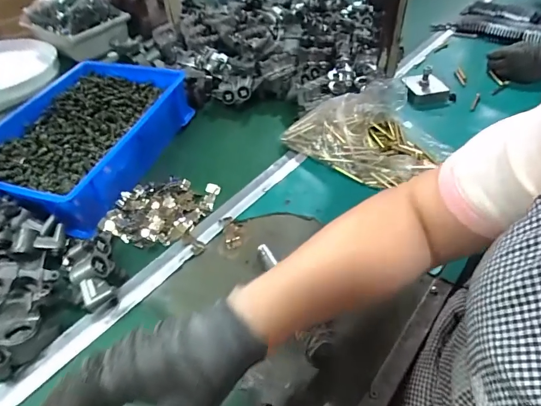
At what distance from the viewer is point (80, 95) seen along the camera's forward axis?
27.76 inches

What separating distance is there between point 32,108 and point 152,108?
0.23 metres

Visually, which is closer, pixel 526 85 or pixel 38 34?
pixel 526 85

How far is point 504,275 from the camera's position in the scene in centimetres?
23.3

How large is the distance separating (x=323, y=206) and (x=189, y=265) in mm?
218

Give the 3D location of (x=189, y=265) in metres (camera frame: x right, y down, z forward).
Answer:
(-0.108, 0.082, 0.493)

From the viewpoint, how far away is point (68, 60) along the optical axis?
1009 millimetres

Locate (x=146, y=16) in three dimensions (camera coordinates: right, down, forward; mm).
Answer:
(-390, -584, 1126)

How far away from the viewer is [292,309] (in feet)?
0.92

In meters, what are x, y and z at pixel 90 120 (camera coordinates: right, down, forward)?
(-0.336, -0.154, 0.677)

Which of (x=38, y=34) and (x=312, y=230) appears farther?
(x=38, y=34)

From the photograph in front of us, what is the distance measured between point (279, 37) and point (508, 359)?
33.30 inches

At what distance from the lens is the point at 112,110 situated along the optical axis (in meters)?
0.69

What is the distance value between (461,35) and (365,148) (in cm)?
62.1

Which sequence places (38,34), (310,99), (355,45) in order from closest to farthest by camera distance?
1. (310,99)
2. (355,45)
3. (38,34)

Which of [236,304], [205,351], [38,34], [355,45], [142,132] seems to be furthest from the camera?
[38,34]

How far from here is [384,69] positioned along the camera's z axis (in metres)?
0.73

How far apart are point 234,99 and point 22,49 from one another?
874 mm

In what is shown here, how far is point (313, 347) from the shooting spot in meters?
0.39

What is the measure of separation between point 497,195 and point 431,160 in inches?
13.79

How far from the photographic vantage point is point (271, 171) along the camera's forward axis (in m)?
0.63

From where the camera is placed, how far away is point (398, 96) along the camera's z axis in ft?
1.96

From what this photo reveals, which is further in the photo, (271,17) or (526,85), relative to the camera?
(271,17)
